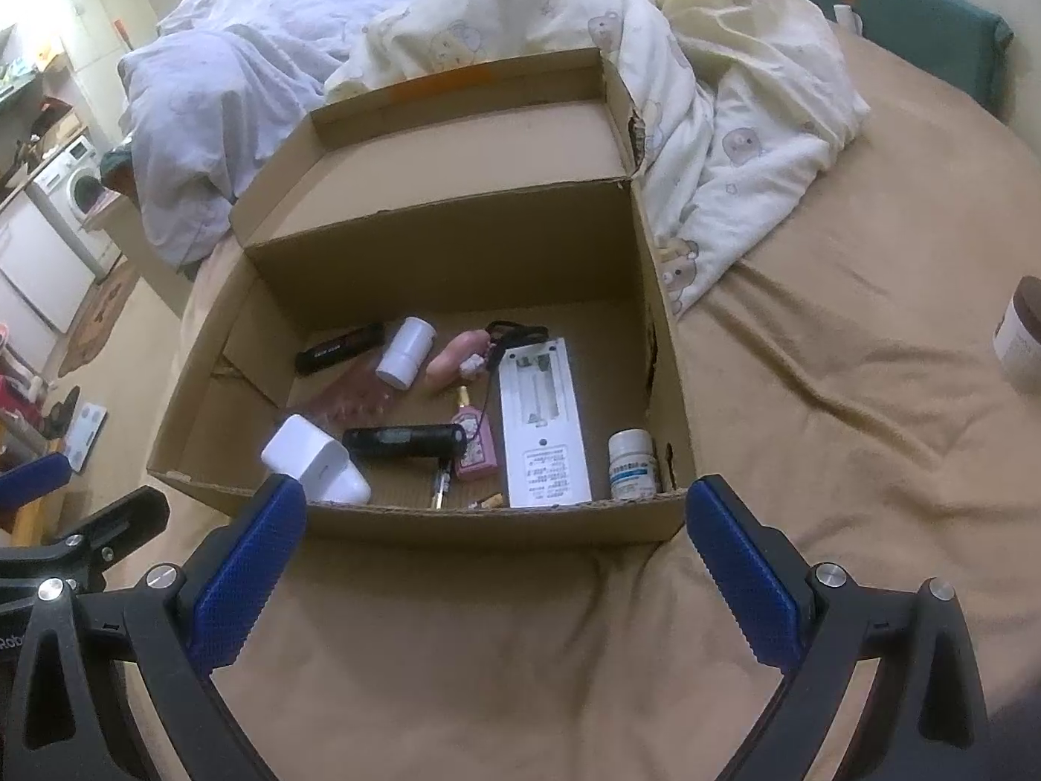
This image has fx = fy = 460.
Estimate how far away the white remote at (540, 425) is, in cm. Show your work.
True size: about 4.4 cm
Edge pixels: (502, 431), (579, 419)
Size in pixels = sqrt((579 - 502)^2 + (431 - 419)^2) = 78 px
Depth = focal length * true size / size in pixels = 460 * 4.4 / 78 = 25.9 cm
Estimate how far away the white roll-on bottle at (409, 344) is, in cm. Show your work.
True size: about 5.0 cm
Edge pixels: (389, 383), (423, 320)
Size in pixels = sqrt((423 - 389)^2 + (383 - 320)^2) = 72 px
Depth = focal length * true size / size in pixels = 460 * 5.0 / 72 = 31.9 cm
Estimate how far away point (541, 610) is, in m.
0.208
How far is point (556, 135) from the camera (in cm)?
30.3
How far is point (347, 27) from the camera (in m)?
0.663
